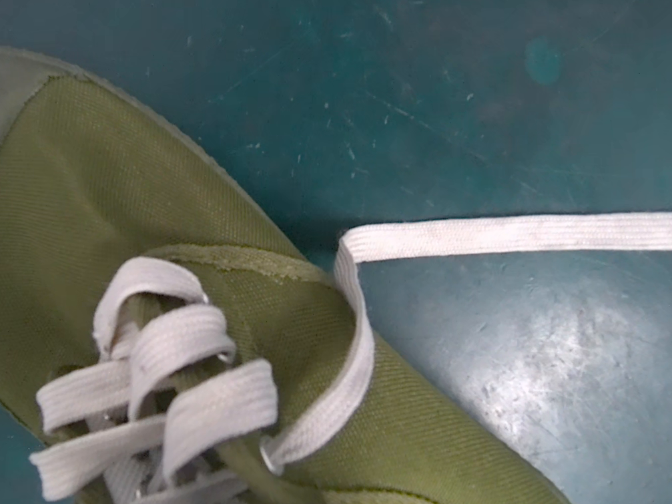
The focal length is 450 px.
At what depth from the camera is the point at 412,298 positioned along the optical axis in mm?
168

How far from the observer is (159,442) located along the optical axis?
0.090 meters

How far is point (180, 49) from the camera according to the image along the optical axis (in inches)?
6.04

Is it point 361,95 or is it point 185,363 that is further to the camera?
point 361,95

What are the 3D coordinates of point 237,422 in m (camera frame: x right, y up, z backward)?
(-0.020, -0.032, -0.085)

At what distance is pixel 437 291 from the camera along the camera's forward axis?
0.553 feet

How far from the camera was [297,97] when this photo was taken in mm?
159

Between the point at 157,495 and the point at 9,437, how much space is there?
11.3cm

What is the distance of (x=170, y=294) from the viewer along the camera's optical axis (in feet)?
0.343

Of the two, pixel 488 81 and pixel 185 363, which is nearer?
pixel 185 363

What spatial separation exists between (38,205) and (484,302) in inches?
6.13

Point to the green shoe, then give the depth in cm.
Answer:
(112, 214), 12.9 cm

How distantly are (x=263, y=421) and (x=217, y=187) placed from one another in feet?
0.237

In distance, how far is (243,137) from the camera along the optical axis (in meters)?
0.157

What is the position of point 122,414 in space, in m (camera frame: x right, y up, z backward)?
(-0.050, -0.036, -0.097)

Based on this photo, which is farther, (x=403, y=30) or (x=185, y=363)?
(x=403, y=30)

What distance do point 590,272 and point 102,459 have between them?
6.55 inches

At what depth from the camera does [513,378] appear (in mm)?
173
